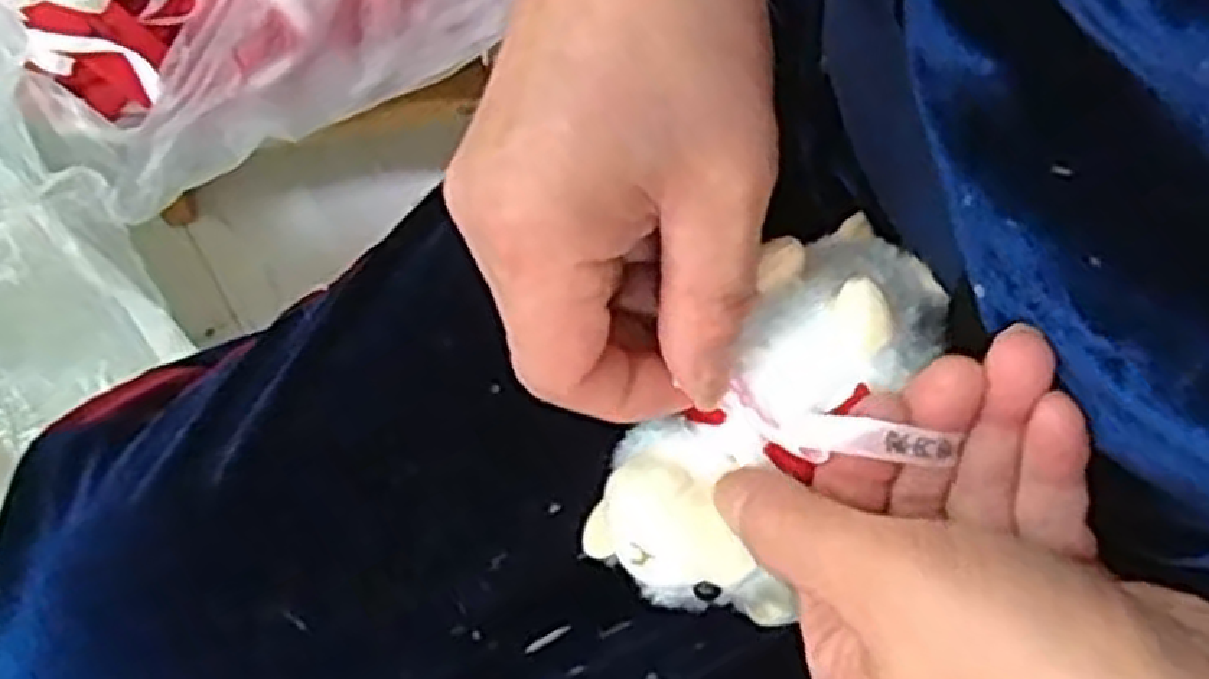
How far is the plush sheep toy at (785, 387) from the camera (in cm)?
30.6
